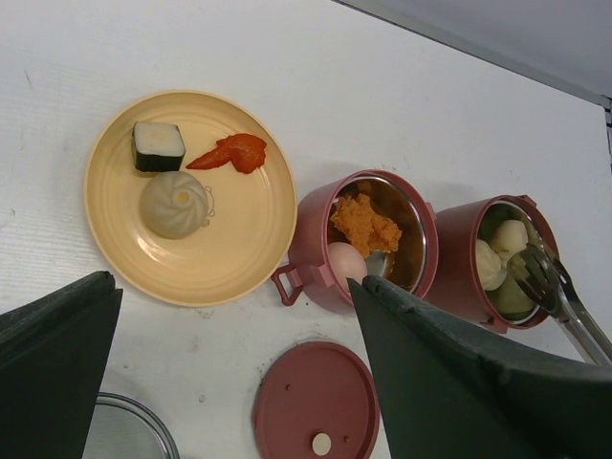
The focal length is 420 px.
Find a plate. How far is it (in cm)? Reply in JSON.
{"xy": [201, 270], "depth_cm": 38.9}
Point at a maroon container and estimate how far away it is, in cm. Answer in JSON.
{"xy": [457, 295], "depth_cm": 42.1}
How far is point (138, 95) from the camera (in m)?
0.393
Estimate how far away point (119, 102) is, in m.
0.384
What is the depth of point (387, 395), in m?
0.118
